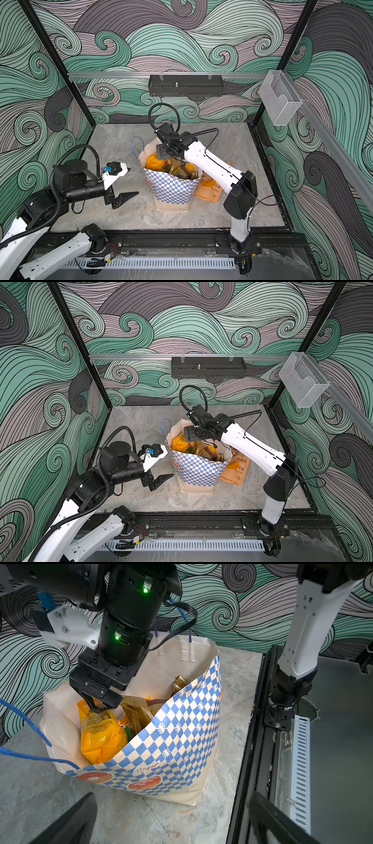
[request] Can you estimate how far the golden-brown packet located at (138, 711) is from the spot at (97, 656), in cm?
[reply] Estimated: 14.5 centimetres.
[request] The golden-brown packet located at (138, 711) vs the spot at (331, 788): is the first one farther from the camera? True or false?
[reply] False.
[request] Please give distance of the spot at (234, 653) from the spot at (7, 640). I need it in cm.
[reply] Just about 80.3 centimetres.
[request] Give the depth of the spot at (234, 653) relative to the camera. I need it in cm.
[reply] It's roughly 71.7 centimetres from the lens.
